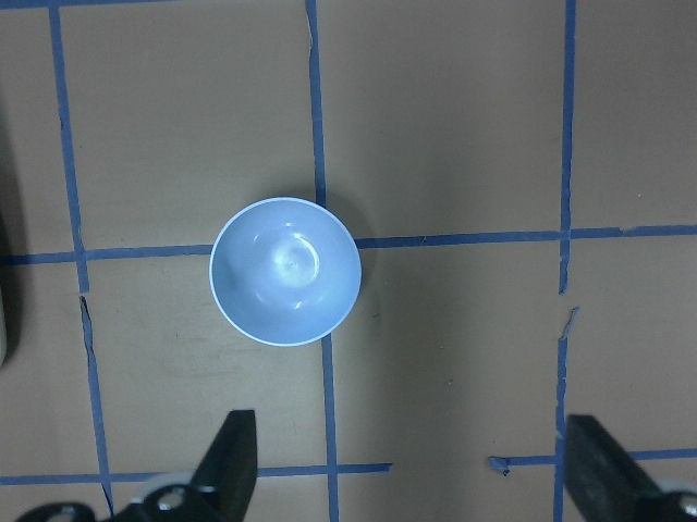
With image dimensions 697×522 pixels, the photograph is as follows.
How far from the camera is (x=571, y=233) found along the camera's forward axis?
19.62 inches

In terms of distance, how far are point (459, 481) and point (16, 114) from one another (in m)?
0.578

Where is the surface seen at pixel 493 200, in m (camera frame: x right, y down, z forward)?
(0.140, -0.061, 0.495)

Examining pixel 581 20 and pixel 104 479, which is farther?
pixel 104 479

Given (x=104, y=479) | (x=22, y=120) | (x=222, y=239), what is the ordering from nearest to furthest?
1. (x=222, y=239)
2. (x=22, y=120)
3. (x=104, y=479)

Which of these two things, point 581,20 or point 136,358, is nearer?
point 581,20

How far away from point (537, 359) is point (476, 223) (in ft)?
0.507

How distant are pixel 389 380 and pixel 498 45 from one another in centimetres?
34.4

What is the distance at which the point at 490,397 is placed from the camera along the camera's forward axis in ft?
1.719

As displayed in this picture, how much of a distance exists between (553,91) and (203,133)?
337 millimetres

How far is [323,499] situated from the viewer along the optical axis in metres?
0.541

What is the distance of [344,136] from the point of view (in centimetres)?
48.7

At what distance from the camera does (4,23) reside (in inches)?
18.51

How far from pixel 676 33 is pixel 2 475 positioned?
81.5cm

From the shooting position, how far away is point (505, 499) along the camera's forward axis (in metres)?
0.541

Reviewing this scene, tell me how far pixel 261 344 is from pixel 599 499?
427mm

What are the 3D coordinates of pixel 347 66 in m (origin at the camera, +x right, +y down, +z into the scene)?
(-0.003, -0.186, 0.477)

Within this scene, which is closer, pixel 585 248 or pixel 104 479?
pixel 585 248

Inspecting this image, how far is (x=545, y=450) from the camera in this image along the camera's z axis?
53.2cm

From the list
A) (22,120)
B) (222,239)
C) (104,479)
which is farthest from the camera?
(104,479)

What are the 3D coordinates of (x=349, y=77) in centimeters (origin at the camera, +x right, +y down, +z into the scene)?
(-0.2, -17.6, 47.8)

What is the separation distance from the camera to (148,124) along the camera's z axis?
484 mm

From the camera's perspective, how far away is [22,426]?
52.9 centimetres
